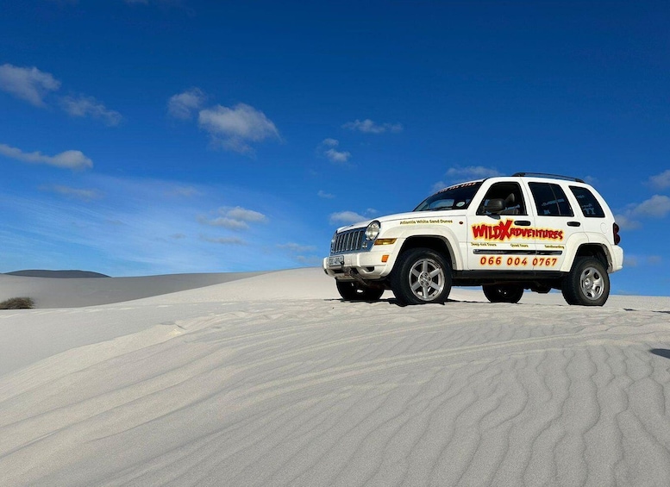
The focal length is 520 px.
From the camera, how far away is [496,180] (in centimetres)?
885

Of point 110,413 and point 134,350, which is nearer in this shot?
point 110,413

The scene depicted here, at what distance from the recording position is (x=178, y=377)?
14.9 ft

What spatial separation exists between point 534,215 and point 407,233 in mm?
2439

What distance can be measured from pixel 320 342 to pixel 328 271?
13.8 ft

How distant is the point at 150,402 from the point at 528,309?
5943mm

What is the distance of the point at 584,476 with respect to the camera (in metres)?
2.28

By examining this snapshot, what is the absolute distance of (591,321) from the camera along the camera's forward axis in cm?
634

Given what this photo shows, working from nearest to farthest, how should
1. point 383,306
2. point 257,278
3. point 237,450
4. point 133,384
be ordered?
point 237,450 → point 133,384 → point 383,306 → point 257,278

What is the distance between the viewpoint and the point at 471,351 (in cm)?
456

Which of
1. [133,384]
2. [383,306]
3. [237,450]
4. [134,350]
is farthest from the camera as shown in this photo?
[383,306]

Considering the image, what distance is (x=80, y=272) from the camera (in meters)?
39.7

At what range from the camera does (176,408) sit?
3891 mm

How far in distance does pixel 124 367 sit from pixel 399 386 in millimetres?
2894

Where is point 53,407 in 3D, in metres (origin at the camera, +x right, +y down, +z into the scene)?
(-2.34, 1.36, 4.30)

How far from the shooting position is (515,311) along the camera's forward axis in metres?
7.68

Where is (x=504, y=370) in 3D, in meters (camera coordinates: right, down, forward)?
(1.25, 0.94, 3.83)

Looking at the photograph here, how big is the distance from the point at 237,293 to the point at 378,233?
13445mm

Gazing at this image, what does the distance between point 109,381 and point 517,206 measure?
710 cm

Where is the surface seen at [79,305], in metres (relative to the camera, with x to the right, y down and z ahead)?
(-11.36, 2.76, 23.08)

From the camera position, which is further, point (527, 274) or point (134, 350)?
point (527, 274)

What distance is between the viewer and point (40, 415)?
4.10 m
